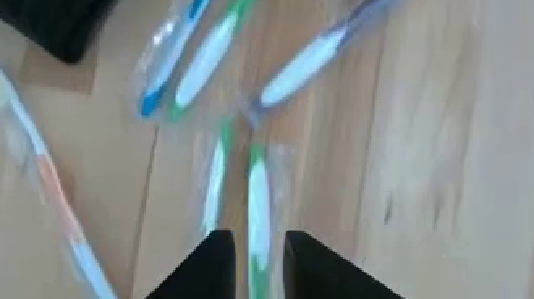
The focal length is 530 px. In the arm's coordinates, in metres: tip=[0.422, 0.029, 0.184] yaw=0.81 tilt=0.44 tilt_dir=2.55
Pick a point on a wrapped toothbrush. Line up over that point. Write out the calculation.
Wrapped toothbrush: at (258, 241)
Going straight down, the gripper lands at: (255, 219)
Gap right in the picture ≈ 0.000 m
Gap up in the picture ≈ -0.012 m
Picture right, in the arm's axes = (cos(yaw), sin(yaw)) = (cos(0.81), sin(0.81)) = (0.689, 0.724)
Picture up, in the arm's axes = (-sin(yaw), cos(yaw)) = (-0.724, 0.689)
Move = gap right × picture right + gap up × picture up = 0.000 × (0.689, 0.724) + (-0.012) × (-0.724, 0.689) = (0.009, -0.008) m
Goal = tip + move = (0.422, 0.029) + (0.009, -0.008) = (0.431, 0.021) m
Length of the move = √(0.009² + (-0.008)²) = 0.012 m
Lined up already (within 0.02 m)? 0.012 < 0.02, so yes
